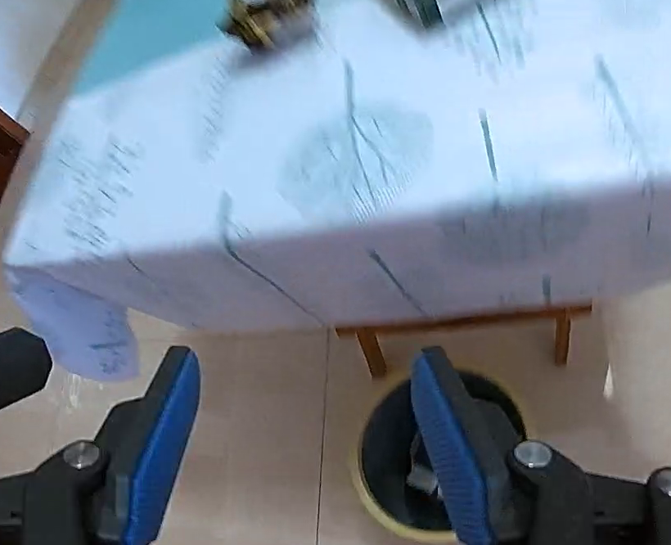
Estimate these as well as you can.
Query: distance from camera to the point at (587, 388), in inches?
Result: ~29.9 in
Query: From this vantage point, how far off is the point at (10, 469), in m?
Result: ~1.167 m
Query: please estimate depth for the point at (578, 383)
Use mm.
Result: ~769 mm
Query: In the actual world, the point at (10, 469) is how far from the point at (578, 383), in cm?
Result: ~146.7 cm
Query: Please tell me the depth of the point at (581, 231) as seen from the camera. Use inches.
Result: ~10.2 in
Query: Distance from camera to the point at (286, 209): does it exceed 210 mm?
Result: yes
